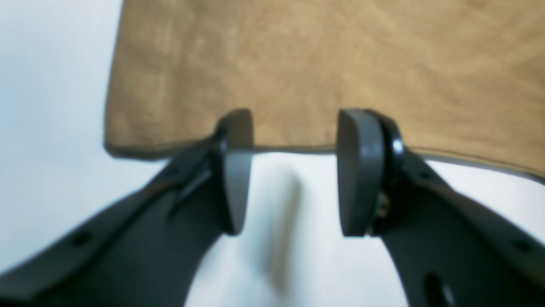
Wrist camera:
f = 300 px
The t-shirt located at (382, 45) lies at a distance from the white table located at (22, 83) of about 17 cm.
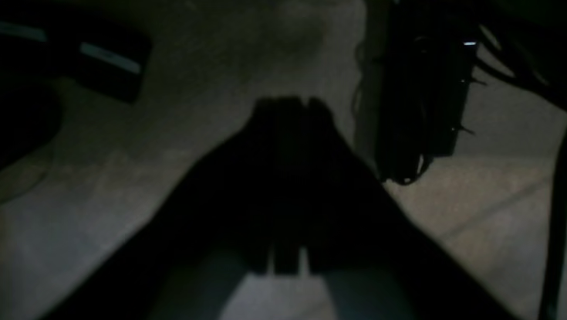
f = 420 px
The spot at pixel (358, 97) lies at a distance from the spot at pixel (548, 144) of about 32 cm.
